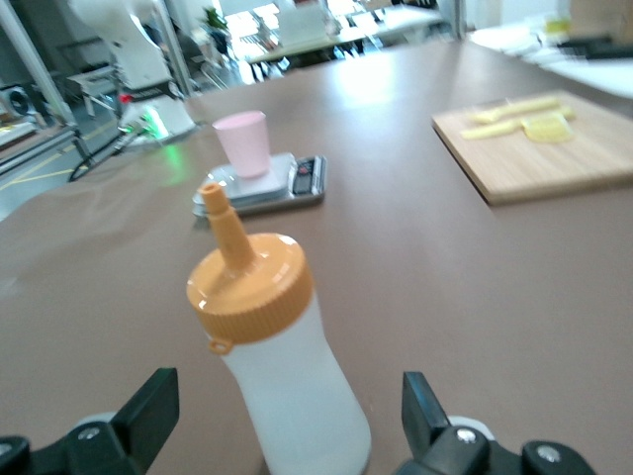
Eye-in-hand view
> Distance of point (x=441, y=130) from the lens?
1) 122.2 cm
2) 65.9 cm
2
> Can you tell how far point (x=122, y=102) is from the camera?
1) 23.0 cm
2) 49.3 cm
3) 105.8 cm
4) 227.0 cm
3
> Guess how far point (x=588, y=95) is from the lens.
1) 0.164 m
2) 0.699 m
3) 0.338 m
2
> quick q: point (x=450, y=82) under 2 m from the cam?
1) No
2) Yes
2
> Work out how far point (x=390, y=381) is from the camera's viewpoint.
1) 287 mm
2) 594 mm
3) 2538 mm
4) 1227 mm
1
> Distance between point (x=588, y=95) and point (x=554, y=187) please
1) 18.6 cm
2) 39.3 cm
2
